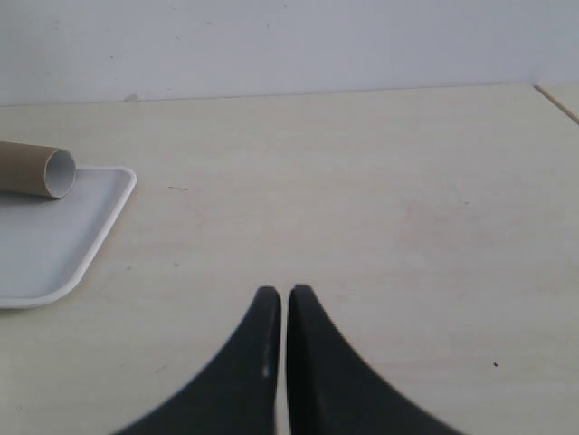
With a reach of 20 cm from the fingertips, would the gripper be able to touch the brown cardboard tube without moving the arm?
(a) Yes
(b) No
(b) No

Going by the picture alone, is the brown cardboard tube up or down from the tray near (51,239)? Select one.
(a) down
(b) up
(b) up

is the tray near (51,239) on the right of the claw?
(a) No
(b) Yes
(a) No

